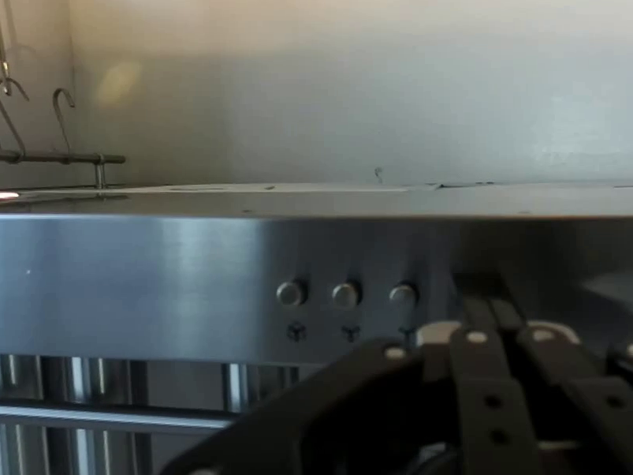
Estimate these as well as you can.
What is the depth value of the kitchen hood seen at column 204, row 264 in cm? Answer "absent" if you can't see it.
19.3cm
